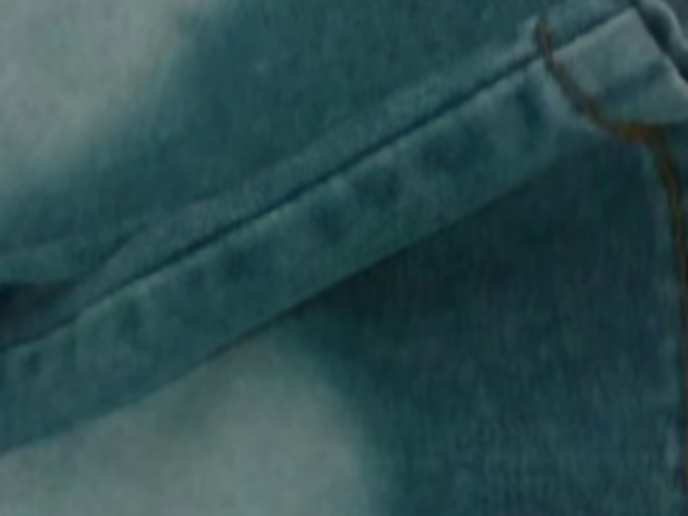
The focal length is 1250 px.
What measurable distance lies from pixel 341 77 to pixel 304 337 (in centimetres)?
5.5

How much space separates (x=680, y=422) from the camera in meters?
0.21

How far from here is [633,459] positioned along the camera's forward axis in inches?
8.41

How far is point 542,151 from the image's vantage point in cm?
20.7

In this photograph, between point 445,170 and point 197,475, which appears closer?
point 445,170

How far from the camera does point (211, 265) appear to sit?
0.762 ft

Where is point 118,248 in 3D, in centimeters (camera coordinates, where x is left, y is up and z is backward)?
(4.5, 0.2, -24.8)

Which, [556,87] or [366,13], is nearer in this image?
[556,87]

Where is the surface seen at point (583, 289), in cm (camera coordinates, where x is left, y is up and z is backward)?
(-4.2, -0.6, -22.2)

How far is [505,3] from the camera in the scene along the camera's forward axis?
24.1 centimetres

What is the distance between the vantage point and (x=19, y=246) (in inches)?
12.22

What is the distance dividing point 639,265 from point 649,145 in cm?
2.1

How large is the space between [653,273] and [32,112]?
172 millimetres

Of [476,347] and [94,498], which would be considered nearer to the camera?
[476,347]

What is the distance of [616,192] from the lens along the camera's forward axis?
0.22 meters

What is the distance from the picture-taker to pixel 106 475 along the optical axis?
284 millimetres

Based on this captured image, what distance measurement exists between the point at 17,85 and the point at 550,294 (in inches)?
6.41

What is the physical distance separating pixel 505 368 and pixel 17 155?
0.493 ft

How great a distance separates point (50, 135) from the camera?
31.2 centimetres

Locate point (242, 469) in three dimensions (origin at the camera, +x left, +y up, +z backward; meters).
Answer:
(0.021, -0.044, -0.261)

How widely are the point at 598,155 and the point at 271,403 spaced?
0.282ft
